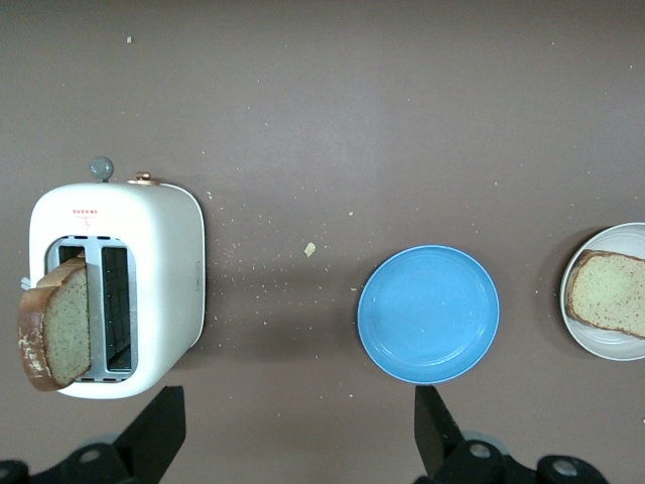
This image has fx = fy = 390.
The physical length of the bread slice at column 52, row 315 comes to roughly 0.102 metres.
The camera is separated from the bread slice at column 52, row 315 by 0.330 metres.
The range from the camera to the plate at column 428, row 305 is 0.554 metres.
